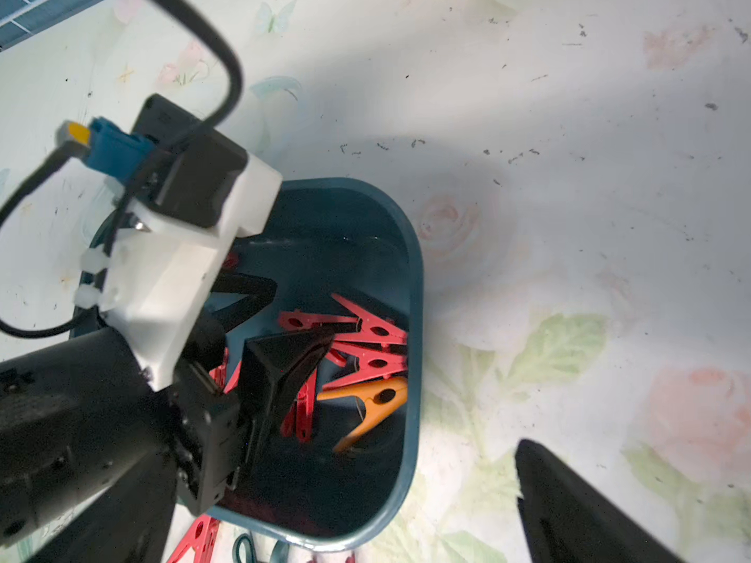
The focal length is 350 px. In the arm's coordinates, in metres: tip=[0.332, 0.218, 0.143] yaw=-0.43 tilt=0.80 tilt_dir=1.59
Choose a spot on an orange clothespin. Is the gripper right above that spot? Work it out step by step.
Orange clothespin: at (384, 395)
Where the gripper would land: (427, 403)
Gap right in the image ≈ -0.024 m
Gap up in the image ≈ 0.003 m
Image right, in the arm's axes = (cos(yaw), sin(yaw)) = (cos(-0.43), sin(-0.43)) = (0.909, -0.417)
Image up, in the arm's axes = (-sin(yaw), cos(yaw)) = (0.417, 0.909)
Move = gap right * image right + gap up * image up = -0.024 * (0.909, -0.417) + 0.003 * (0.417, 0.909) = (-0.021, 0.013) m
New position = tip + move = (0.332, 0.218) + (-0.021, 0.013) = (0.311, 0.231) m
Length of the move = sqrt((-0.021)^2 + 0.013^2) = 0.025 m
Lined up (within 0.02 m)? 0.025 >= 0.02, so no
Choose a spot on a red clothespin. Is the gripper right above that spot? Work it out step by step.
Red clothespin: at (199, 540)
Where the gripper would land: (427, 403)
Gap right in the image ≈ -0.157 m
Gap up in the image ≈ -0.091 m
Image right, in the arm's axes = (cos(yaw), sin(yaw)) = (cos(-0.43), sin(-0.43)) = (0.909, -0.417)
Image up, in the arm's axes = (-sin(yaw), cos(yaw)) = (0.417, 0.909)
Move = gap right * image right + gap up * image up = -0.157 * (0.909, -0.417) + (-0.091) * (0.417, 0.909) = (-0.181, -0.017) m
New position = tip + move = (0.332, 0.218) + (-0.181, -0.017) = (0.151, 0.201) m
Length of the move = sqrt((-0.181)^2 + (-0.017)^2) = 0.182 m
Lined up (within 0.02 m)? 0.182 >= 0.02, so no
